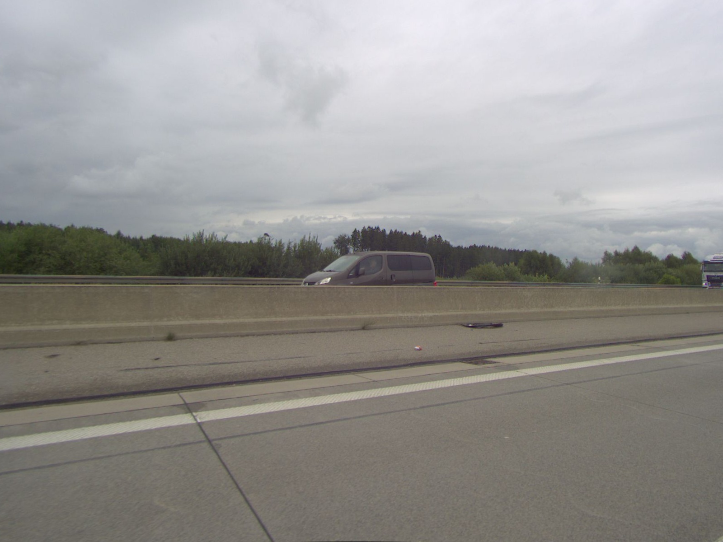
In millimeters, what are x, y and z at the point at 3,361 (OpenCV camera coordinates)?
(-4707, 1148, 5813)

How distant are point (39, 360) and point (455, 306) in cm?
839

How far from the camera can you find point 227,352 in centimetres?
701

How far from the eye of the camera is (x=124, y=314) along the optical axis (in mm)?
7264

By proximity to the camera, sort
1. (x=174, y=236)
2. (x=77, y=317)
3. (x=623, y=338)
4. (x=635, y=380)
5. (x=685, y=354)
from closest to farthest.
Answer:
(x=635, y=380), (x=77, y=317), (x=685, y=354), (x=623, y=338), (x=174, y=236)

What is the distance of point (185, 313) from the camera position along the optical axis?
304 inches

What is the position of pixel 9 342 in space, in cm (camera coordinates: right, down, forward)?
(-512, 100, 642)

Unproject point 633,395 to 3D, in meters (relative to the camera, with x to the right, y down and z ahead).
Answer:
(3.42, 1.51, 5.61)

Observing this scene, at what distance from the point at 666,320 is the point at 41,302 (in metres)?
16.2

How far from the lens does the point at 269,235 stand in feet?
168

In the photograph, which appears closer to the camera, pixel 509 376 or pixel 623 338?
pixel 509 376

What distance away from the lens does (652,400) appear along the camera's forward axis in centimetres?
539

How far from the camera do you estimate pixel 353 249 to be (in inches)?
2282

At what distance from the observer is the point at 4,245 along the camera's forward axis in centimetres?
3796

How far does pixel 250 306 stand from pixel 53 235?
41526 millimetres

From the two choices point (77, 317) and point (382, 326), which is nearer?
point (77, 317)

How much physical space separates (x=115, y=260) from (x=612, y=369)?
41.7m

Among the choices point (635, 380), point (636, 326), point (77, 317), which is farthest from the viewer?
point (636, 326)

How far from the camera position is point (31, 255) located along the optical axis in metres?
40.0

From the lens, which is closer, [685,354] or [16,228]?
[685,354]

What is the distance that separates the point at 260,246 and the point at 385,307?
4146 centimetres

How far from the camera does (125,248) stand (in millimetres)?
44614

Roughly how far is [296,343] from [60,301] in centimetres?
373
